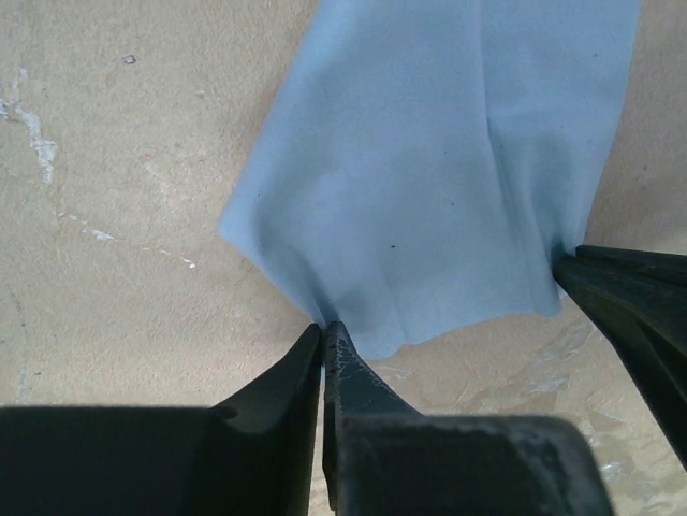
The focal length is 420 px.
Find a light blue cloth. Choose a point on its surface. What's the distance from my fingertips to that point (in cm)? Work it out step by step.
Where the fingertips would meet: at (325, 332), depth ≈ 14.8 cm
Light blue cloth: at (415, 185), depth ≈ 13.0 cm
Forward = object depth − fingertip depth = 13.0 − 14.8 = -1.8 cm
Right of the fingertips ≈ 2.9 cm
Down from the fingertips ≈ -4.8 cm
Distance = √(forward² + right² + down²) = √((-1.8)² + 2.9² + (-4.8)²) = 5.9 cm
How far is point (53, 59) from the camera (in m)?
0.106
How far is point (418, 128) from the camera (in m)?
0.122
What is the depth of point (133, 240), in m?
0.130
